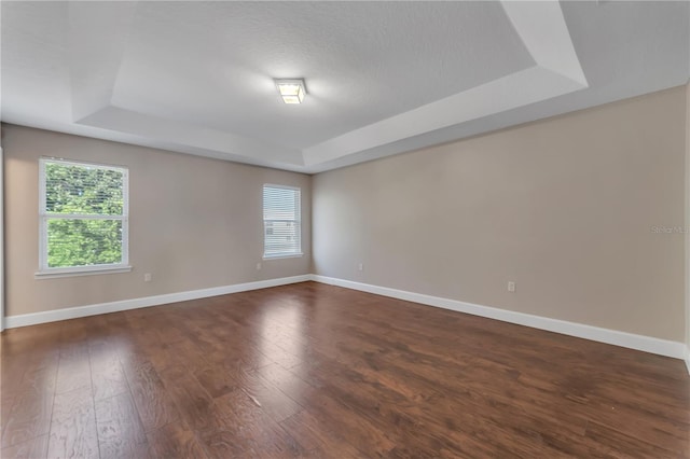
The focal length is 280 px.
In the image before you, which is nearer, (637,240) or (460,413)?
(460,413)

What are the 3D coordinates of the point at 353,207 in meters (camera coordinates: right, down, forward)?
(0.16, -0.44, 5.55)

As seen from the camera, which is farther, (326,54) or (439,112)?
(439,112)

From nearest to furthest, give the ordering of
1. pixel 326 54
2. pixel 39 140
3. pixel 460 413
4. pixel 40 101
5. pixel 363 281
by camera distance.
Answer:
pixel 460 413
pixel 326 54
pixel 40 101
pixel 39 140
pixel 363 281

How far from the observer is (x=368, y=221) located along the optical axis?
5.28 m

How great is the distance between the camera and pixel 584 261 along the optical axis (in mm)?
3025

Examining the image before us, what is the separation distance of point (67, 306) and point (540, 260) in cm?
600

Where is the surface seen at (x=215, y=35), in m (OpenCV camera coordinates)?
(-0.98, -1.46, 2.12)

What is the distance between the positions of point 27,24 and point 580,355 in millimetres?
5021

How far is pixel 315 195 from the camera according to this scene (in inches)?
252

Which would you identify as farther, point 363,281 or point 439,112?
point 363,281

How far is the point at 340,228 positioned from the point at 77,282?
4109 mm

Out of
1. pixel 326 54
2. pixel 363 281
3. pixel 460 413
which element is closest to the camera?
pixel 460 413

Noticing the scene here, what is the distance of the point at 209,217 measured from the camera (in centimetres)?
493

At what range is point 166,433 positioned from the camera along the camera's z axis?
1.61 meters

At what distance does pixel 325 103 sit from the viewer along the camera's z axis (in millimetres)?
3393

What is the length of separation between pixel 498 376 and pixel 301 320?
2.27m

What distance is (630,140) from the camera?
109 inches

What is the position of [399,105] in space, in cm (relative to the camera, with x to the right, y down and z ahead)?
(67, -153, 347)

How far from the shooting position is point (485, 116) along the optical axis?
3.17m

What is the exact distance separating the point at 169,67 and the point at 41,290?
3.30 metres

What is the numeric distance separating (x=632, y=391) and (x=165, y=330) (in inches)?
171

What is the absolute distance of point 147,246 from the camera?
4.30 metres
